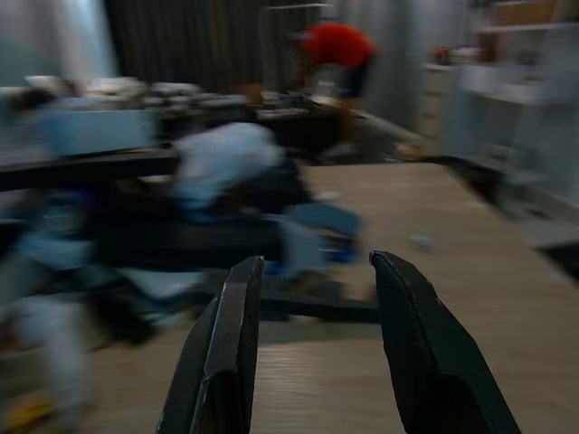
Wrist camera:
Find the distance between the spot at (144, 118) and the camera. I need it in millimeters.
approximately 454 mm
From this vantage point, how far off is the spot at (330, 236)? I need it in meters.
approximately 0.402 m
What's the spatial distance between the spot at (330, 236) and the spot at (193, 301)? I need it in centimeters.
approximately 15.8 cm
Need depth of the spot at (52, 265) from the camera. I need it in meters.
approximately 0.351 m
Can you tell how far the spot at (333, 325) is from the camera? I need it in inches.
approximately 12.7 in
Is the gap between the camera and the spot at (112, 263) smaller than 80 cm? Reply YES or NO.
YES
